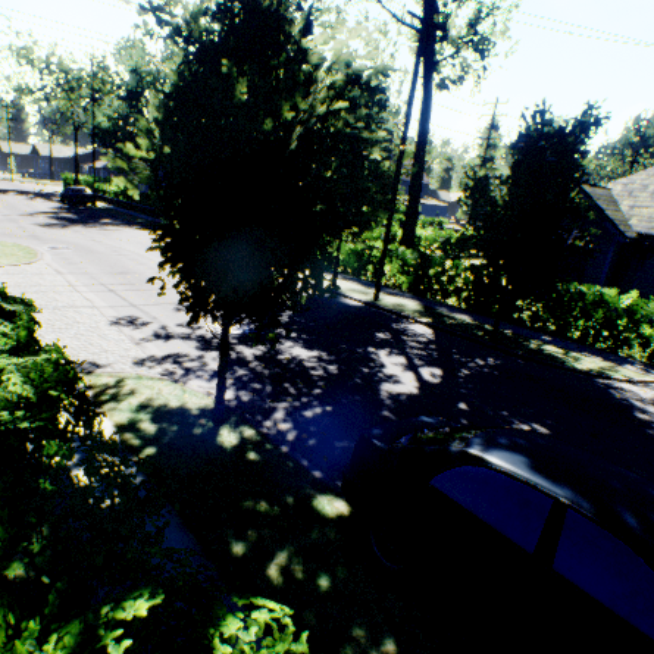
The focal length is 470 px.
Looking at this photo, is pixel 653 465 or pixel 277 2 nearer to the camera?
pixel 277 2

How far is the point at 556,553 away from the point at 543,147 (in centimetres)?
1125

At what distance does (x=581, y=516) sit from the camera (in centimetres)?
388

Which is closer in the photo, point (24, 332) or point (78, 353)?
point (24, 332)

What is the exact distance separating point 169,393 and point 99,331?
391 cm

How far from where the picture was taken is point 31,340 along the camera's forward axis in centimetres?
526

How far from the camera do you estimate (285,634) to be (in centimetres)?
232

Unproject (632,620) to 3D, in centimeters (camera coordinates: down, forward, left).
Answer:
(205, 348, -210)

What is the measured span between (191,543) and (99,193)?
2120 inches

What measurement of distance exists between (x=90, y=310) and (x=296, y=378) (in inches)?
251

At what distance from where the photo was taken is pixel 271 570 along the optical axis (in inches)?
184

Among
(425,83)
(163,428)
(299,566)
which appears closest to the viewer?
(299,566)

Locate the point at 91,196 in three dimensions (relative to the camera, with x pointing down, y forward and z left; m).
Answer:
(-12.19, 42.10, 22.11)

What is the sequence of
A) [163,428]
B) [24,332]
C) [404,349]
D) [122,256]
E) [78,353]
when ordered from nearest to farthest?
[24,332] < [163,428] < [78,353] < [404,349] < [122,256]

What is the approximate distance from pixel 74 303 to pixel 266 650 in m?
12.5

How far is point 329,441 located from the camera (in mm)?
7575

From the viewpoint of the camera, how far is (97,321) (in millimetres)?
11433

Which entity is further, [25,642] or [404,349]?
[404,349]

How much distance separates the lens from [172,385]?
838 centimetres

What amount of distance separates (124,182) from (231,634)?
5.65 meters

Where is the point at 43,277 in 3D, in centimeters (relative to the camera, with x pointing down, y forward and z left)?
(-168, 1495, 961)

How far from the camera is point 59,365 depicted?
471cm

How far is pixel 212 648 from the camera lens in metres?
2.23
